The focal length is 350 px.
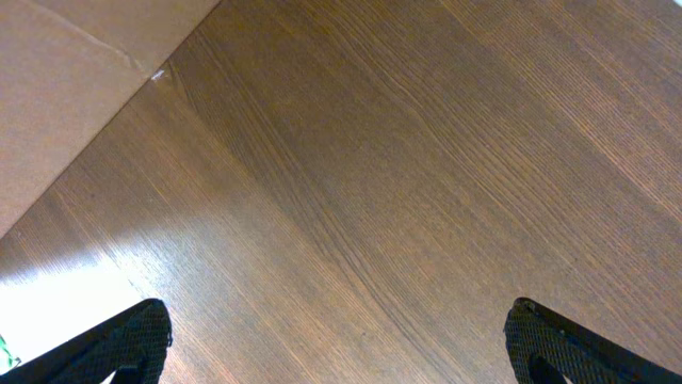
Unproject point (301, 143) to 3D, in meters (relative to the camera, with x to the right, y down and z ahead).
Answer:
(-0.046, -0.055, 0.386)

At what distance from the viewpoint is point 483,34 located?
0.359 m

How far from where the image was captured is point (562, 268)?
1.116ft

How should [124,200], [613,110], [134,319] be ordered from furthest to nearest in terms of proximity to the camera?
[124,200]
[613,110]
[134,319]

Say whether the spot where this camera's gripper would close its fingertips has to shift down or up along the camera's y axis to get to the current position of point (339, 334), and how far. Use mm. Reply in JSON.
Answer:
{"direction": "down", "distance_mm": 119}

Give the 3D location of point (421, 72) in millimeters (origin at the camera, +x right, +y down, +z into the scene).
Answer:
(84, -129, 368)

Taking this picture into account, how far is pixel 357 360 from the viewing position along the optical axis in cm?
36.8

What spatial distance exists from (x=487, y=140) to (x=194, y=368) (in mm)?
413

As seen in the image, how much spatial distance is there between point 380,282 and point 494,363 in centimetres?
13.9

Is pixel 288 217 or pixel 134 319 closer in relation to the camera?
pixel 134 319

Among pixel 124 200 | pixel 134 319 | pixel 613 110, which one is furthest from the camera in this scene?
pixel 124 200

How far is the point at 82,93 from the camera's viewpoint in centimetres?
36.9

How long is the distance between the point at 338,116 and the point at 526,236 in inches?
9.10

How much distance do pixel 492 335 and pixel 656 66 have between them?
1.015 ft

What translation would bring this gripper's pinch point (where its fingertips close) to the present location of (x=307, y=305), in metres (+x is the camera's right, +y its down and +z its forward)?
(-0.037, 0.090, 0.284)

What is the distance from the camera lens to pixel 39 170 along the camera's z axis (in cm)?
40.4

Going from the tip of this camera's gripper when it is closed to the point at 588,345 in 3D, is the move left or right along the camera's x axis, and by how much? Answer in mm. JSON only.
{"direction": "right", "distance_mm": 49}

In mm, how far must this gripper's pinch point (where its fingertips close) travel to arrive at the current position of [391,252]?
278

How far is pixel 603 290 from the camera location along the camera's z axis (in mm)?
334

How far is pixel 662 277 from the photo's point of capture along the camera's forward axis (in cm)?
32.7

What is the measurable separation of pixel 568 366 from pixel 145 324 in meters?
0.096

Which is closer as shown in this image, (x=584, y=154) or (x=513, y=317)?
(x=513, y=317)

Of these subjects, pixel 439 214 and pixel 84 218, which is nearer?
pixel 439 214

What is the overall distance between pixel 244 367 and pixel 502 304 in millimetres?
288

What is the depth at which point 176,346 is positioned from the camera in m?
0.402

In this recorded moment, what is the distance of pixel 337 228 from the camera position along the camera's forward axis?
376 mm

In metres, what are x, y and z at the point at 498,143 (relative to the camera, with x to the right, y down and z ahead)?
(0.160, -0.050, 0.354)
